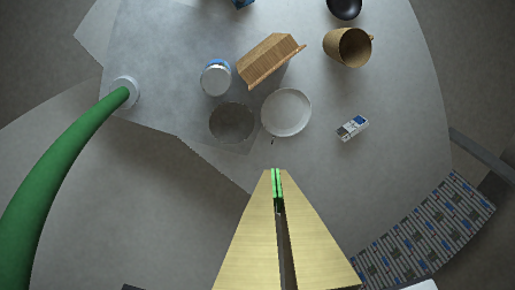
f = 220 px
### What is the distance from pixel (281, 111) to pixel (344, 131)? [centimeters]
21.1

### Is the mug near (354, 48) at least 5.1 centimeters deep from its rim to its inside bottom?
yes

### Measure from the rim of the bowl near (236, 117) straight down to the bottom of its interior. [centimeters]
5.5

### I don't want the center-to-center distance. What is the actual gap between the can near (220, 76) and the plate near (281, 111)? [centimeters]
11.2

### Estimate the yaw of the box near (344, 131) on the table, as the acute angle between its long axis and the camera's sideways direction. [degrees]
32

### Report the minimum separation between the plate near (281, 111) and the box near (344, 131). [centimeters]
10.9

